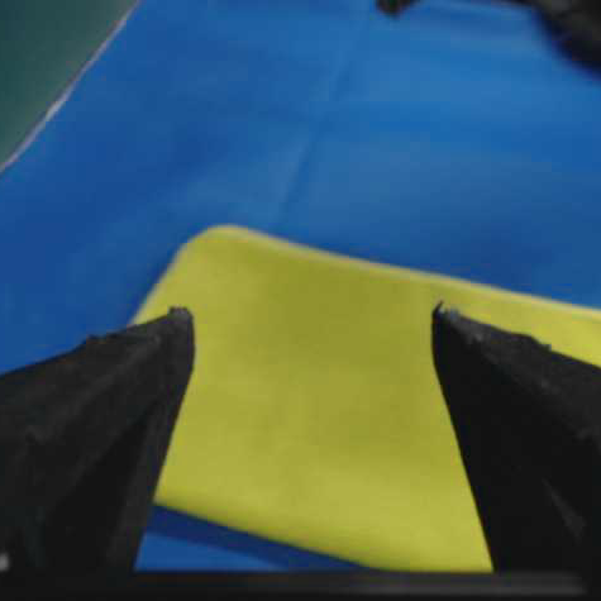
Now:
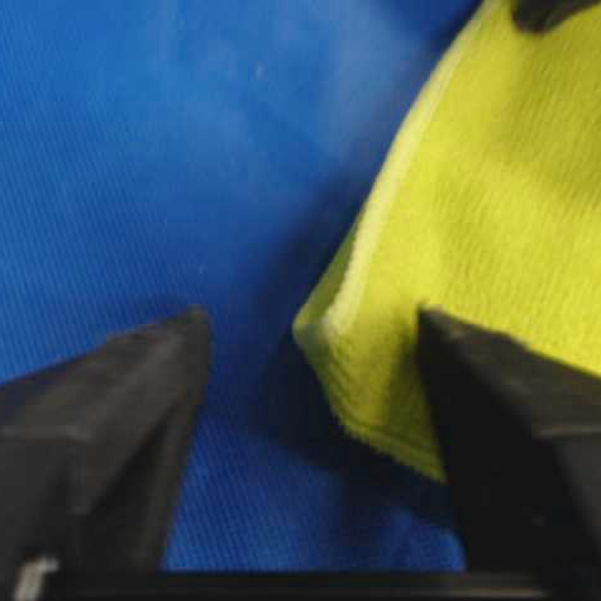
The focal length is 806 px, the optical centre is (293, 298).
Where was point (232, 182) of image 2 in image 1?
hidden
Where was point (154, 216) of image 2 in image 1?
out of view
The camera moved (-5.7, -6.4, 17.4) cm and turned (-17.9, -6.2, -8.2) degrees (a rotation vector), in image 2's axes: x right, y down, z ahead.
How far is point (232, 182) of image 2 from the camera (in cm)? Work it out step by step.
In image 1: hidden, so can't triangulate
Depth by eye ≈ 18.5 cm
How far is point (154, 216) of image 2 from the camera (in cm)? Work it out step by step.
In image 1: out of view, so can't triangulate
Depth by eye ≈ 18.1 cm
